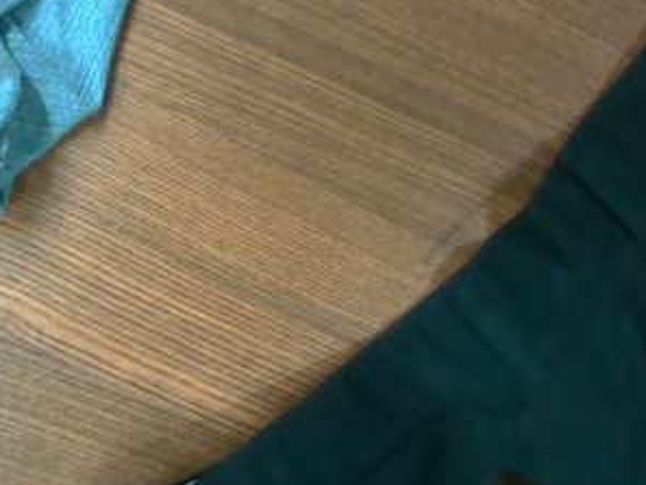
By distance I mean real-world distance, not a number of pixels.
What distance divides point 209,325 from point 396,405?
81 millimetres

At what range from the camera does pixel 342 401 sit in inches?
10.88

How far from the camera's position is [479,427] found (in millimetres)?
294

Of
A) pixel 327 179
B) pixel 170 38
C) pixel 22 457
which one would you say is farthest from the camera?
pixel 327 179

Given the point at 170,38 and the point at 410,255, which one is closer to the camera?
the point at 170,38

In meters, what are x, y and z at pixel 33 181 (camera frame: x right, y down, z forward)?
(-0.104, -0.022, 0.241)

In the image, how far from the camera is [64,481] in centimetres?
24.3

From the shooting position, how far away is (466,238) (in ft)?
0.990

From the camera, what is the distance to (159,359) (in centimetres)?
25.6

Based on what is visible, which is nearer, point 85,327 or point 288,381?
point 85,327

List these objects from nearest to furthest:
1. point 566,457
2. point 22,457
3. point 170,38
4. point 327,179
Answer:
point 22,457 → point 170,38 → point 327,179 → point 566,457

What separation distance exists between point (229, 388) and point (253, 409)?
0.013m

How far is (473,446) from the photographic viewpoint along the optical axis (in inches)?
11.51

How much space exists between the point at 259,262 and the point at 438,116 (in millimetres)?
95

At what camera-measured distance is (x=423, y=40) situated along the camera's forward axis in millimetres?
296

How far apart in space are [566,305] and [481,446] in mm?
68

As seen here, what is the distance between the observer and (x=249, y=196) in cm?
27.0

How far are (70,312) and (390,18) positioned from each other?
0.170 m

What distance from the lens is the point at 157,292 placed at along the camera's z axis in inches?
10.10

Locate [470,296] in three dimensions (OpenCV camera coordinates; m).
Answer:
(0.058, 0.022, 0.297)

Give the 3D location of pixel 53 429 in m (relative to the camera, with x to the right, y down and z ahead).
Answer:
(-0.097, 0.068, 0.242)

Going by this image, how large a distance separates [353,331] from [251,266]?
4.9 centimetres
